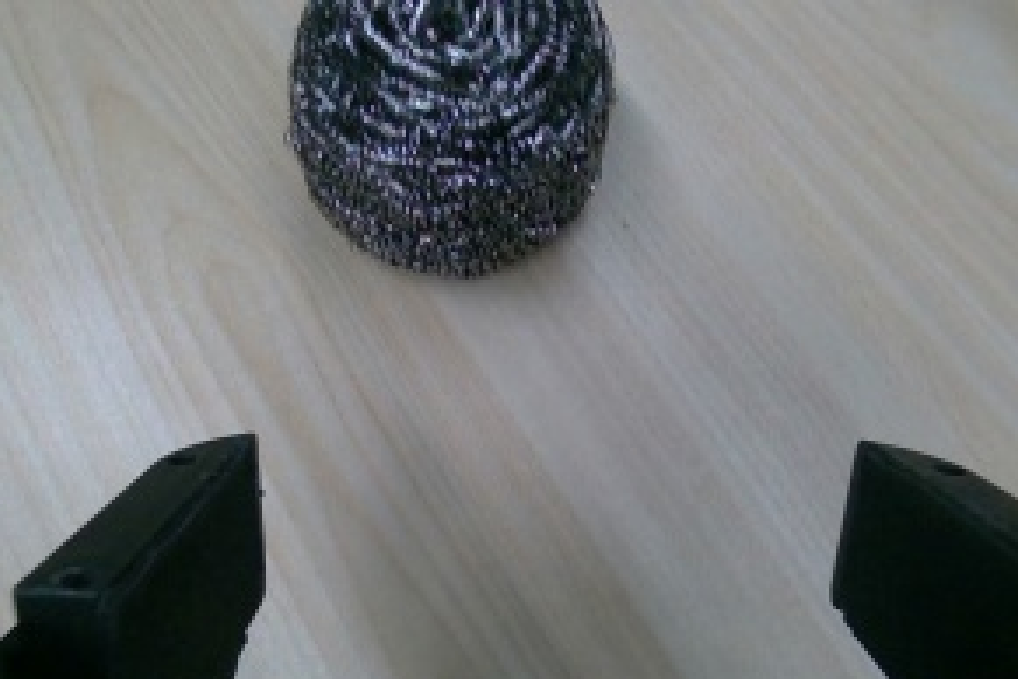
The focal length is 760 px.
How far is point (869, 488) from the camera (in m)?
0.089
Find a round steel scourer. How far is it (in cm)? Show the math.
Location: (453, 92)
Edge pixels: (292, 138), (603, 138)
Size in pixels = 603 - 292 = 311 px
True size ≈ 5.5 cm
Distance = focal length · true size / size in pixels = 760 · 5.5 / 311 = 13.4 cm
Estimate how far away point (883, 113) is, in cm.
16.6
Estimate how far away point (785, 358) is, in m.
0.156
